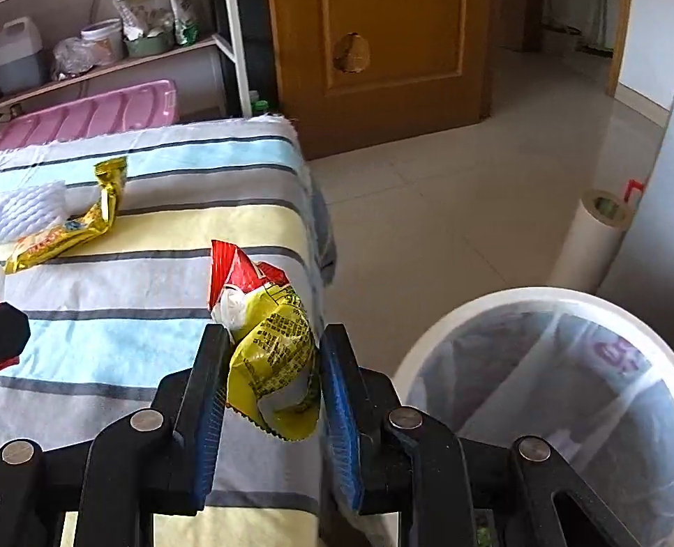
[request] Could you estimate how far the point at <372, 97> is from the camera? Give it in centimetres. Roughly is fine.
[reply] approx. 123 cm
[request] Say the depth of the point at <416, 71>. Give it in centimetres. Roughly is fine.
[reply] approx. 124 cm
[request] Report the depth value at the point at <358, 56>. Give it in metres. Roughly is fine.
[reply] approx. 1.13 m
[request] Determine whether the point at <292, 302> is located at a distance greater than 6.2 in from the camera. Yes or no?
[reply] no
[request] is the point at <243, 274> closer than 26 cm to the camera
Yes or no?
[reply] yes
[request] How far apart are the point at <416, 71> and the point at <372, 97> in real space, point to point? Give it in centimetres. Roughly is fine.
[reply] approx. 18 cm
